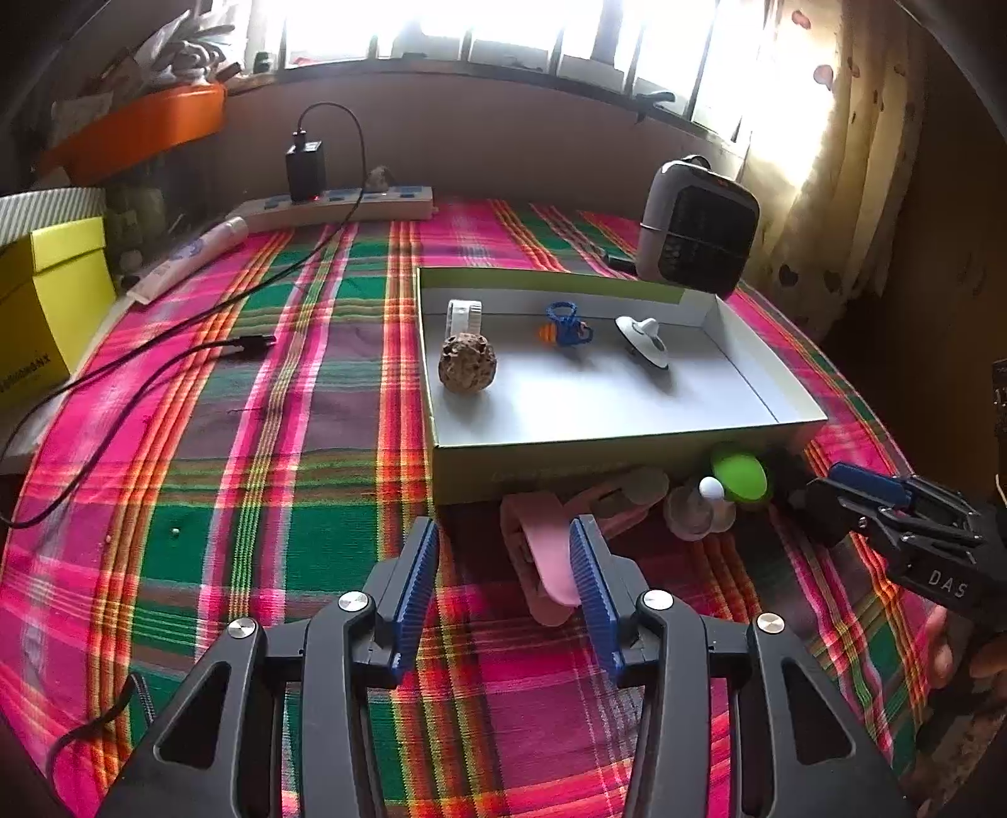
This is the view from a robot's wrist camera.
Input: Which lies at the greater depth: the white round gadget at (641, 333) or the walnut at (466, 367)?
Output: white round gadget
Input: Estimate how far from the lens the shallow white box at (561, 416) is. Use inches.
Output: 7.8
Input: What's the camera depth reading for the round green lid at (742, 476)? Use inches.
Output: 5.9
Input: What gripper opening do I need for the walnut at (466, 367)? Use inches.
Output: 1.1
